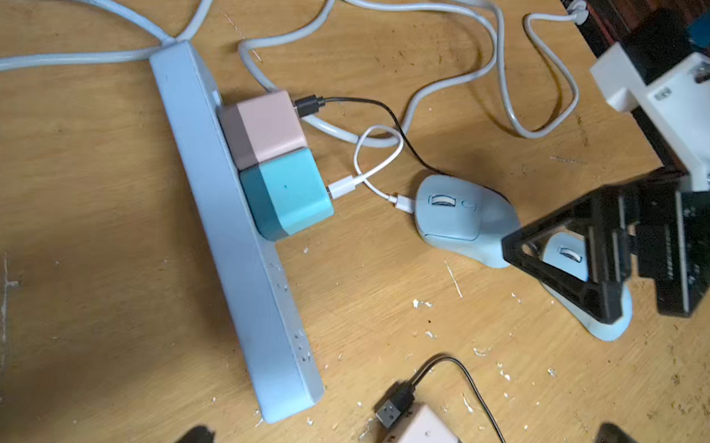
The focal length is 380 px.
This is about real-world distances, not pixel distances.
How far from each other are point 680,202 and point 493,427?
195mm

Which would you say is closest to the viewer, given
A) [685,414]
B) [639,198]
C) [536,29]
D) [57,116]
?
[639,198]

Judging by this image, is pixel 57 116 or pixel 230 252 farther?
pixel 57 116

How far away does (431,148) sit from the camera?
0.35 m

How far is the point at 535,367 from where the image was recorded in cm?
30.5

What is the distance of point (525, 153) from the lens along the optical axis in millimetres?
394

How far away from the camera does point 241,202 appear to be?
0.23 metres

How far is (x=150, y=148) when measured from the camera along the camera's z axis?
27.5cm

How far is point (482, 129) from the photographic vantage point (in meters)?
0.39

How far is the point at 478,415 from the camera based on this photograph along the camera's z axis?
27.6 cm

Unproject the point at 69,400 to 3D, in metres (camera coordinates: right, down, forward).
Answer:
(-0.146, 0.087, 0.215)

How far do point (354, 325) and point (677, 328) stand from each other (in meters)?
0.36

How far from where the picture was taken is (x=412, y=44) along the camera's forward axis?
1.300 ft

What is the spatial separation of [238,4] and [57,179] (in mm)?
193

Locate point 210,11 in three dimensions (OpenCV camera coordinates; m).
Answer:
(-0.116, -0.161, 0.331)

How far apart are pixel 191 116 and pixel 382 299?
0.17 metres

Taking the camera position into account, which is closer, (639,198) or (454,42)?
(639,198)

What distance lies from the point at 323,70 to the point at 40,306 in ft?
0.82

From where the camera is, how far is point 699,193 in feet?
0.56

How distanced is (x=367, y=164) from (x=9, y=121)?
0.751 feet

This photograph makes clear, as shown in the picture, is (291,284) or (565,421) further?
(565,421)

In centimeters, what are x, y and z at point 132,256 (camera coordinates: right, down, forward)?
(-13.2, 2.0, 24.8)

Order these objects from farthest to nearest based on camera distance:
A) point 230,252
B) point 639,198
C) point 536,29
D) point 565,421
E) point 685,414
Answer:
point 536,29, point 685,414, point 565,421, point 230,252, point 639,198
